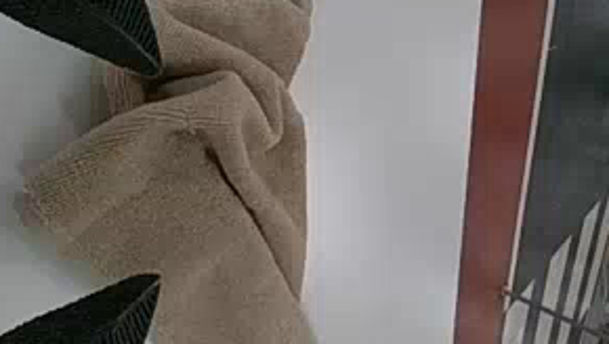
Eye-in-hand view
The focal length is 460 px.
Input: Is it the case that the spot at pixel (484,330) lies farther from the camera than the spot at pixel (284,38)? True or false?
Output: True
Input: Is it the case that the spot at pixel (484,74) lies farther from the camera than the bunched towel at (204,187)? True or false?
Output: True
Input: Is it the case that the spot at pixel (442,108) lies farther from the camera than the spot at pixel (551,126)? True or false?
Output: False
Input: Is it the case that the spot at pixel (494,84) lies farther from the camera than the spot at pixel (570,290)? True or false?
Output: False
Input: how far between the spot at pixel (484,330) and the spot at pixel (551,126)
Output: 1.61 metres
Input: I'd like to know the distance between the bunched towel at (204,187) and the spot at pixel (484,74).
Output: 2.25 metres
